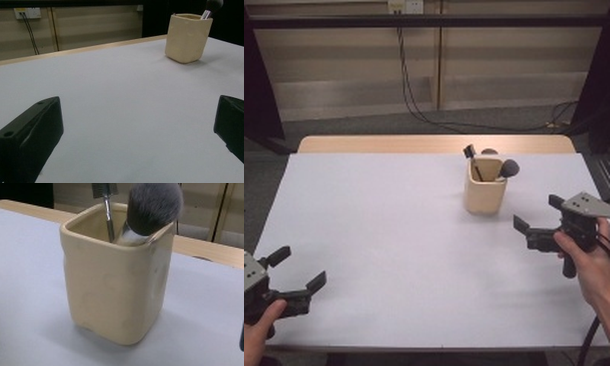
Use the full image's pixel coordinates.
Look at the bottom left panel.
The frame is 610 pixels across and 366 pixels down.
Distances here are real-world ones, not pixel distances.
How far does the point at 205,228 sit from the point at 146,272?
1363mm

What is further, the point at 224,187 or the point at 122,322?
the point at 224,187

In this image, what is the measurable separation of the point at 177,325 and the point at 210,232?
4.259ft

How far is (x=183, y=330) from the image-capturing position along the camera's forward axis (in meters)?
0.266

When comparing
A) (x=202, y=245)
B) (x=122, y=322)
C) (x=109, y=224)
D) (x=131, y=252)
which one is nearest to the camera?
(x=131, y=252)

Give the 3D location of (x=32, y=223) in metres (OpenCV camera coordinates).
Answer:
(-0.172, -0.097, 0.479)

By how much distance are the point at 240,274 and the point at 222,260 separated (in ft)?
0.243

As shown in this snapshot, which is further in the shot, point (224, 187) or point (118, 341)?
point (224, 187)

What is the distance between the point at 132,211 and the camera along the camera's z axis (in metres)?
0.167

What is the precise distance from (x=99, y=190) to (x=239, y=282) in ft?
0.689

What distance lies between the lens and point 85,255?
20.0 cm

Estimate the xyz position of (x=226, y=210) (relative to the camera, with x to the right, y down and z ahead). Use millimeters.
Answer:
(528, -322, 1373)

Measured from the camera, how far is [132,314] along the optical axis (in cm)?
21.7

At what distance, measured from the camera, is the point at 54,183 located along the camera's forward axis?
65.95 inches

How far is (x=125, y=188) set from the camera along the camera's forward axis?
1512mm

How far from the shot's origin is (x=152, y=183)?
0.512ft

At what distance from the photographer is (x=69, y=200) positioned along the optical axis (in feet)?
5.612
